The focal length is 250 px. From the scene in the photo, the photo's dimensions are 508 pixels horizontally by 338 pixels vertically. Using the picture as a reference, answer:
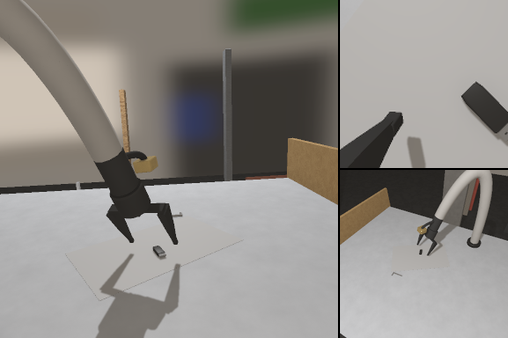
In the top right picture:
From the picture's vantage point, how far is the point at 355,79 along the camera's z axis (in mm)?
193

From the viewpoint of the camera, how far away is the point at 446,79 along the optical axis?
0.594 ft

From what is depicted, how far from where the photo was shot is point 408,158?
0.18 metres

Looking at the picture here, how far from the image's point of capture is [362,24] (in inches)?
7.77

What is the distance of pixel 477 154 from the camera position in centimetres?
17.2

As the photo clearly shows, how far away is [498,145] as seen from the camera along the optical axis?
170 millimetres

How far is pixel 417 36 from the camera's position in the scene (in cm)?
18.8

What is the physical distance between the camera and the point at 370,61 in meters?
0.19
